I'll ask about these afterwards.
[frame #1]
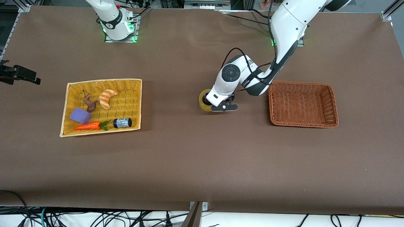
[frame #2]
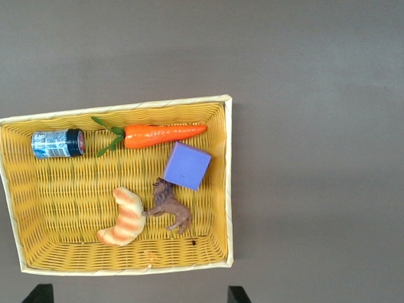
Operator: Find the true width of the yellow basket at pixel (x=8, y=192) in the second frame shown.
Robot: ~382 millimetres.
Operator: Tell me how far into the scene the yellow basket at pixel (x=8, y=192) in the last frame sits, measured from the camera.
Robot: ~506 millimetres.
